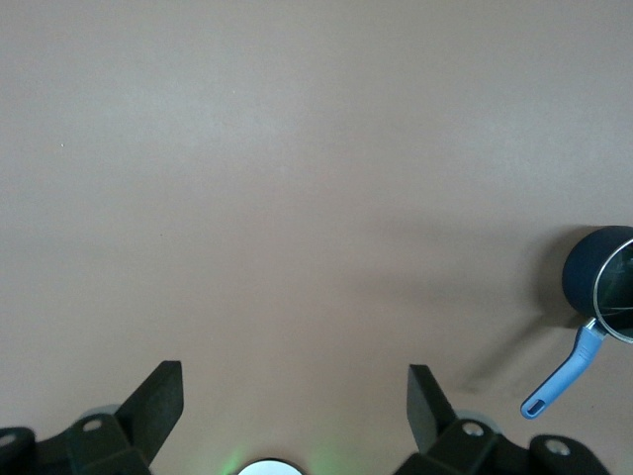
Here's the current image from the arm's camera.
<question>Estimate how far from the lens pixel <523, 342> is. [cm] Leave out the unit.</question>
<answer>65.0</answer>
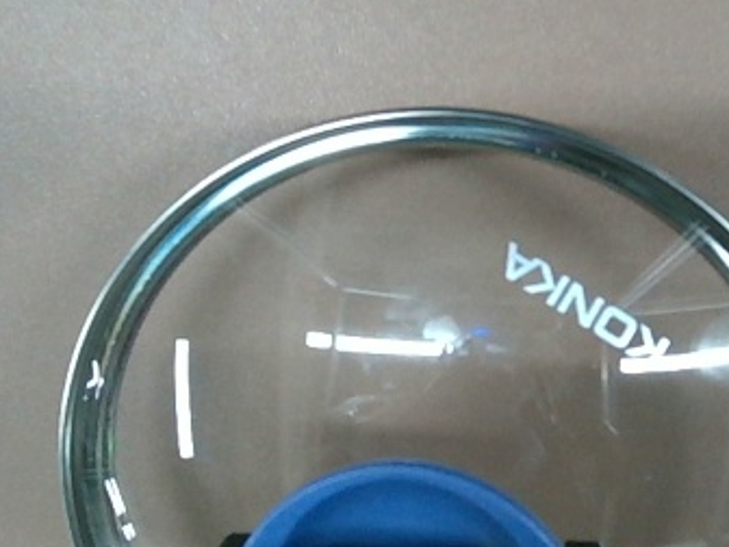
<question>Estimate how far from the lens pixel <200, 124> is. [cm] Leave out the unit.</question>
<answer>21.4</answer>
